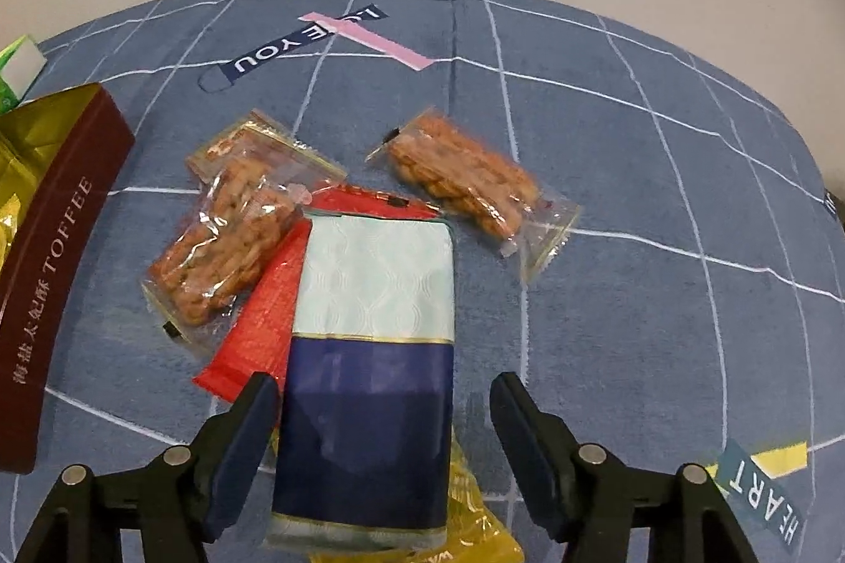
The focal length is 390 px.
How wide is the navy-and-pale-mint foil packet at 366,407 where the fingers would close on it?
2.1 inches

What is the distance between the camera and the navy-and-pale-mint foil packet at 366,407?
4.3 inches

